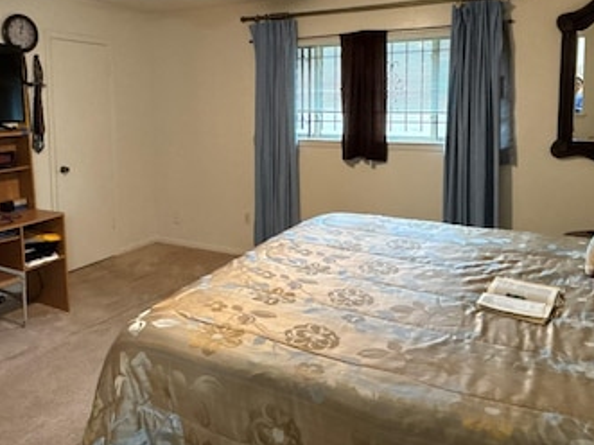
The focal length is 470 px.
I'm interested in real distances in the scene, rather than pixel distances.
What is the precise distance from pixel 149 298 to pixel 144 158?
1759 mm

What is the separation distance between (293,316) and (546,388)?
0.78 m

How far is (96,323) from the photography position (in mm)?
3358

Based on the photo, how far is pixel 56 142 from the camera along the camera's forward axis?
399 centimetres

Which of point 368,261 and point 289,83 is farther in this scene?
point 289,83

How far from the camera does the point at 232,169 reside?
15.4ft

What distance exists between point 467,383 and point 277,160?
10.4ft

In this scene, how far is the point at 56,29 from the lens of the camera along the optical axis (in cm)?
375

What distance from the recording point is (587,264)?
7.06ft

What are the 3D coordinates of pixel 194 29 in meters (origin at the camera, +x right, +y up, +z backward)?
(-1.03, 1.95, -4.45)

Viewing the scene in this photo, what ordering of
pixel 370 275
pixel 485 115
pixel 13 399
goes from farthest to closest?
1. pixel 485 115
2. pixel 13 399
3. pixel 370 275

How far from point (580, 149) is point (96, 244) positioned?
4.14 metres

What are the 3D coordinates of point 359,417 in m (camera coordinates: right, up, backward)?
(0.15, -0.47, -1.29)

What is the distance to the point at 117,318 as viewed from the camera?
11.3 feet

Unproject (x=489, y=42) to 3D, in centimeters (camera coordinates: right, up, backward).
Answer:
(140, 134, -333)

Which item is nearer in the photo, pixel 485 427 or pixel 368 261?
pixel 485 427

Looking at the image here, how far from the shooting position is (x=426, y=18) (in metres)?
3.56

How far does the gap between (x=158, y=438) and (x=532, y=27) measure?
3431 millimetres

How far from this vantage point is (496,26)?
3291 mm

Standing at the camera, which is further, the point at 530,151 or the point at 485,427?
the point at 530,151

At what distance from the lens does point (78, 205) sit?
169 inches

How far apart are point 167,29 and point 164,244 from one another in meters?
2.27

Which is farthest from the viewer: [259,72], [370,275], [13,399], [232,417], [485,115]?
[259,72]
